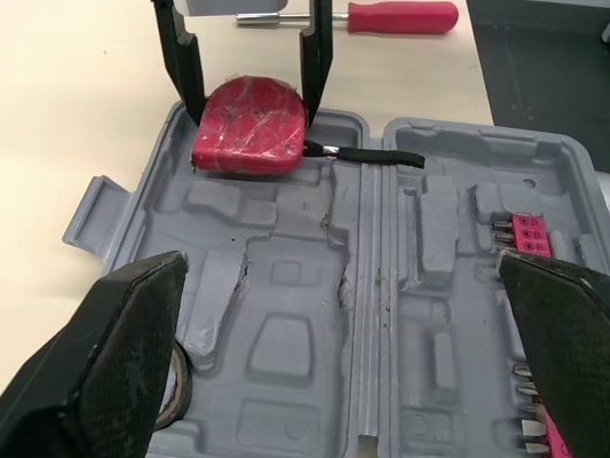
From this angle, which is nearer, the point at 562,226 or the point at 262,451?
the point at 262,451

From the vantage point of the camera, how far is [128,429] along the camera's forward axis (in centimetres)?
6.8

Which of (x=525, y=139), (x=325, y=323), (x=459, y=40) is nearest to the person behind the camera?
(x=325, y=323)

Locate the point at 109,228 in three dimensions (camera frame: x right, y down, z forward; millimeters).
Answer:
(-93, 0, 214)

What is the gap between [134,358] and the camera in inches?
2.75

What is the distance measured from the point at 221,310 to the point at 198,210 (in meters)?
0.060

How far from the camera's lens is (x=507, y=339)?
0.668 feet

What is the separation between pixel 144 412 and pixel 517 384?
175 millimetres

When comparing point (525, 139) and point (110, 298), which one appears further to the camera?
point (525, 139)

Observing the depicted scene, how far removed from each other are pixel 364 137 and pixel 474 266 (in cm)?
9.4

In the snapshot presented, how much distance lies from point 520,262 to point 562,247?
0.157m

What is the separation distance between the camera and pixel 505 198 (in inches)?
9.45

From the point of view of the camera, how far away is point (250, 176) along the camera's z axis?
256 millimetres

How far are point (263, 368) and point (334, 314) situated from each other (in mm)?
42

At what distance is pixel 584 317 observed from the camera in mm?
71

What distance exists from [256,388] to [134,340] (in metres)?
0.137

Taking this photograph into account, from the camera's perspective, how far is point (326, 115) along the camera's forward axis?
272 millimetres

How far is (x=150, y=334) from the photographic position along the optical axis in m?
0.077

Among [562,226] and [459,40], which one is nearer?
[562,226]

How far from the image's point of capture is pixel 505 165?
266 millimetres

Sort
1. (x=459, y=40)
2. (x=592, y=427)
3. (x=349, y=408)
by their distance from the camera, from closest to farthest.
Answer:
(x=592, y=427)
(x=349, y=408)
(x=459, y=40)

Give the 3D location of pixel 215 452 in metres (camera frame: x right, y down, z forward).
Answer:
(-0.035, 0.089, 0.179)

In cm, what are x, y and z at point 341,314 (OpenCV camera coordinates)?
(1.8, 4.1, 21.6)
